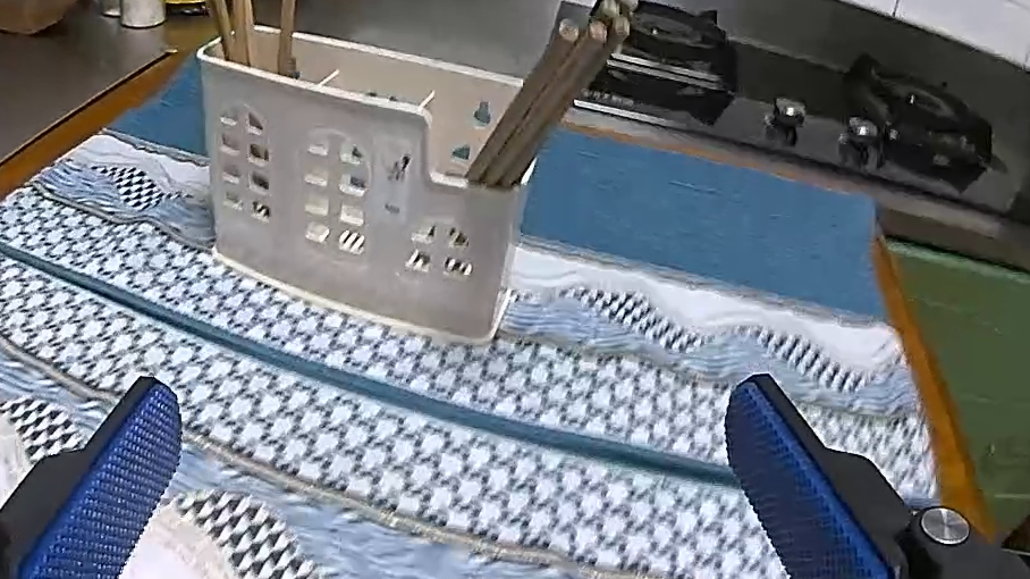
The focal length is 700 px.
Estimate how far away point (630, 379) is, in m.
0.39
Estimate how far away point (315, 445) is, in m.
0.33
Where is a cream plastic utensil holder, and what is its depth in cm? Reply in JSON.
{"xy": [339, 193], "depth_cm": 37.6}
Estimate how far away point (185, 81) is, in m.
0.66
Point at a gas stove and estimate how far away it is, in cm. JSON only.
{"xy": [743, 81], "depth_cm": 94.3}
